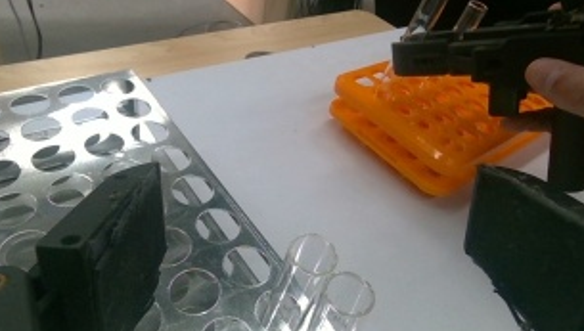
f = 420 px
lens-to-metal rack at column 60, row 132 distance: 20 centimeters.
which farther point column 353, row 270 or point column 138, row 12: Point column 138, row 12.
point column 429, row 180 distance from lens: 31 centimeters.
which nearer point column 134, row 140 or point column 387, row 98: Point column 134, row 140.
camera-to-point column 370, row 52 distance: 51 centimeters.
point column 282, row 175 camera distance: 32 centimeters.
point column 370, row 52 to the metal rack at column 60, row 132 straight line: 39 centimeters.
